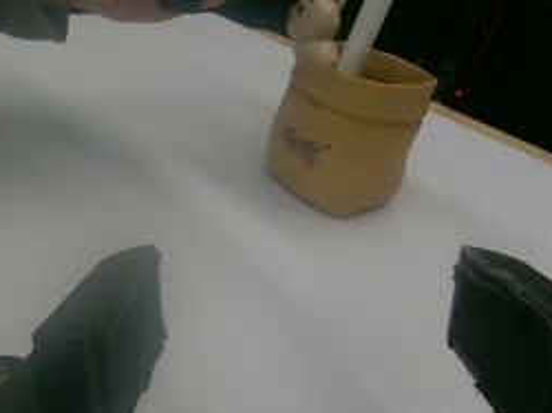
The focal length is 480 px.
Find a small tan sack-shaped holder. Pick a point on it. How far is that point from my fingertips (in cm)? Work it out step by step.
Where the fingertips would meet: at (306, 301), depth ≈ 11.2 cm
Small tan sack-shaped holder: at (349, 118), depth ≈ 24.1 cm
Forward = object depth - fingertip depth = 24.1 - 11.2 = 12.9 cm
Right of the fingertips ≈ 3.2 cm
Down from the fingertips ≈ -8.3 cm
Straight-line distance = sqrt(forward^2 + right^2 + down^2) = sqrt(12.9^2 + 3.2^2 + (-8.3)^2) = 15.7 cm
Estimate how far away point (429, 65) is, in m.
1.818
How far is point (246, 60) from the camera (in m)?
0.493
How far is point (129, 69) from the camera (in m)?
0.412
